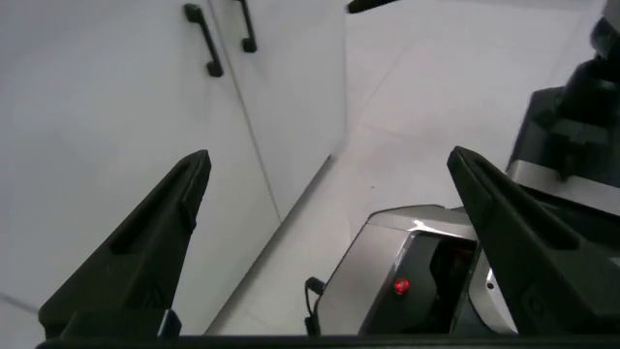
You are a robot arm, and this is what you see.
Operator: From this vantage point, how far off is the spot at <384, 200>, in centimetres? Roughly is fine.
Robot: 101 cm.
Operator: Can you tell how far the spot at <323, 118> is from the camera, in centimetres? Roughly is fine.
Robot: 87 cm.
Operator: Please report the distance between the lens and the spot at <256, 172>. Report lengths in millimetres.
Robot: 677 mm.
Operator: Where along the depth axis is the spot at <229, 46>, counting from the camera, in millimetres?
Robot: 505 mm.
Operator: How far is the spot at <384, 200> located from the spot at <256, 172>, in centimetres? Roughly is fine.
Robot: 49 cm.
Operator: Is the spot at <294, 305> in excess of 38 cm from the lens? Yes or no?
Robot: Yes.
